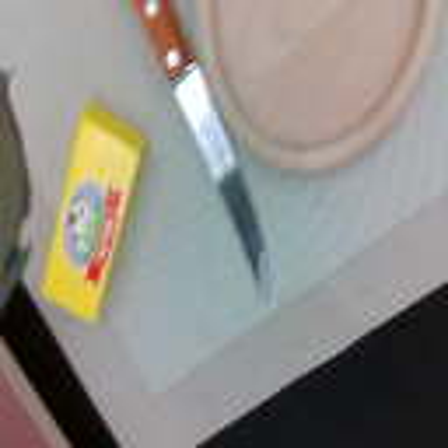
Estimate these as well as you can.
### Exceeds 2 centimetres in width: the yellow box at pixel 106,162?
yes

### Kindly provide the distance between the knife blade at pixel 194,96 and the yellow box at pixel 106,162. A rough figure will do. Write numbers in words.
six centimetres

